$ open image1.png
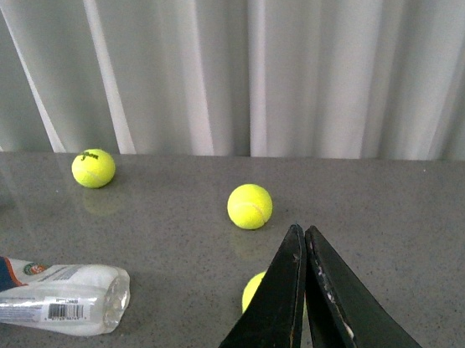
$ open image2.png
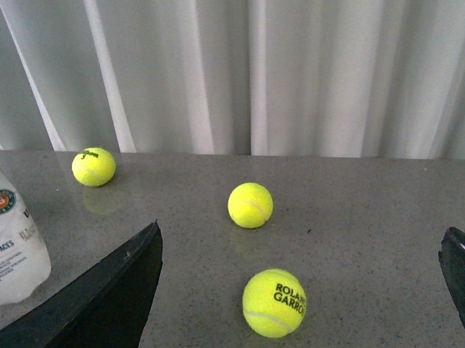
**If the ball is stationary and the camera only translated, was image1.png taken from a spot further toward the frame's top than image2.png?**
no

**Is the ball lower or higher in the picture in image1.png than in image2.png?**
higher

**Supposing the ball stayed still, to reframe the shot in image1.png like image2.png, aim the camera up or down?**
up

